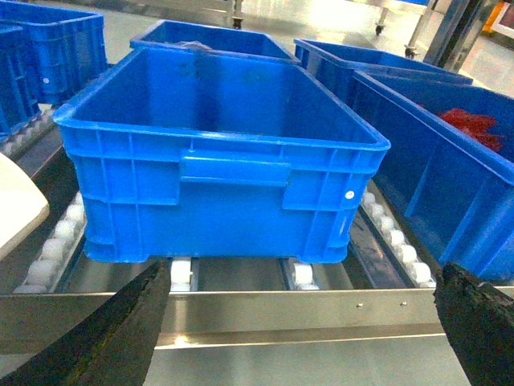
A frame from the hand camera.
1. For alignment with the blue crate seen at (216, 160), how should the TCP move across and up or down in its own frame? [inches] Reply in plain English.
The alignment correction needed for the blue crate seen at (216, 160) in the gripper's own frame is 2.1 in left and 1.7 in down.
